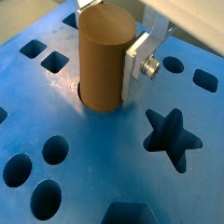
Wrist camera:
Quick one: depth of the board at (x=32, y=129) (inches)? approx. 5 in
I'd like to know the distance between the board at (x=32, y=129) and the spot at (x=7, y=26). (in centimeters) approx. 24 cm
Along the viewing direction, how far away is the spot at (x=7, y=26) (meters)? approx. 0.29 m
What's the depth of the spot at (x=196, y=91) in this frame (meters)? approx. 0.16 m
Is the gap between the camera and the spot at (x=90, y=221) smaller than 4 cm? no
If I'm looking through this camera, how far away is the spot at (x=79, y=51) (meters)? approx. 0.12 m
